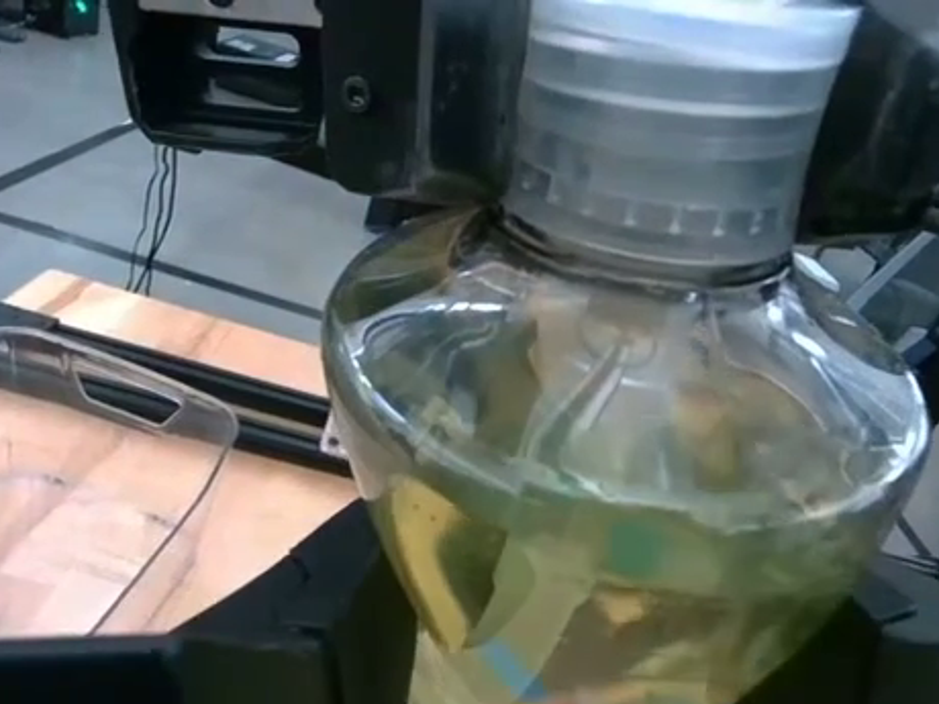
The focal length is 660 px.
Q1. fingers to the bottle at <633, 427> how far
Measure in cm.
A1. Approximately 5.0 centimetres

